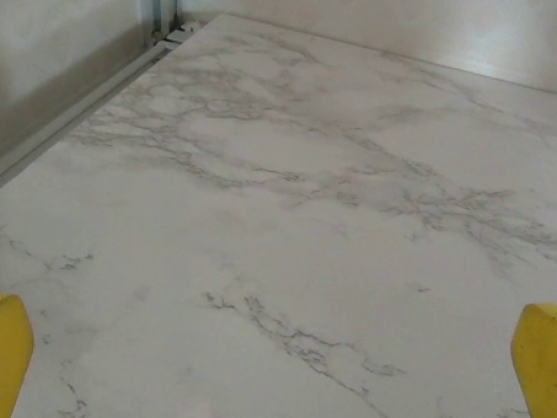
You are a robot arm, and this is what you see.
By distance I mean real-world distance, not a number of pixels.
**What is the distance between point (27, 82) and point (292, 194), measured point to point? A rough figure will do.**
24 cm

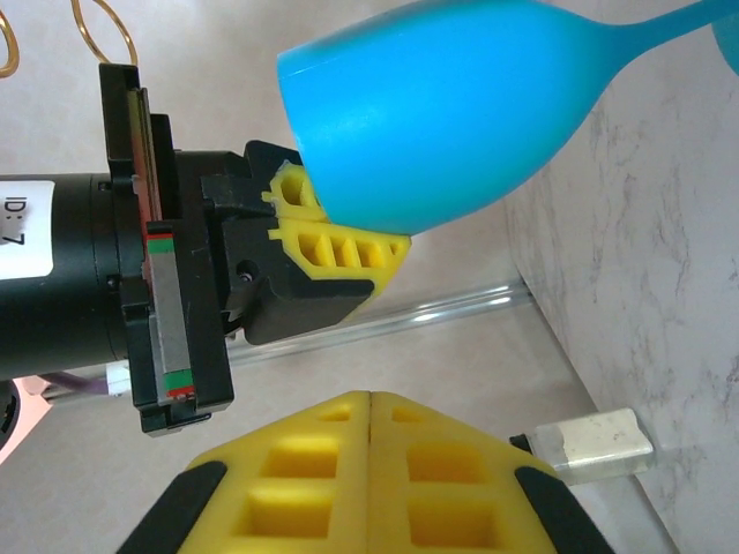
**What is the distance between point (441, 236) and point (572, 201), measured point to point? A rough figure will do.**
34 cm

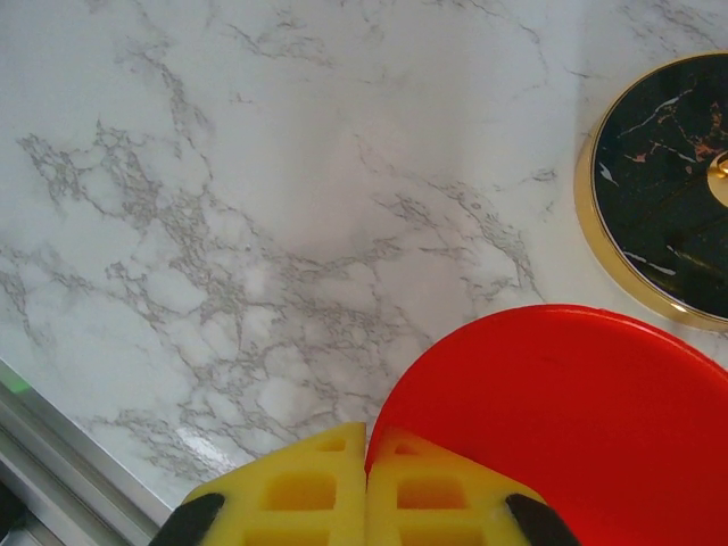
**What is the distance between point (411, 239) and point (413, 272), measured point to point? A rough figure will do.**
2 cm

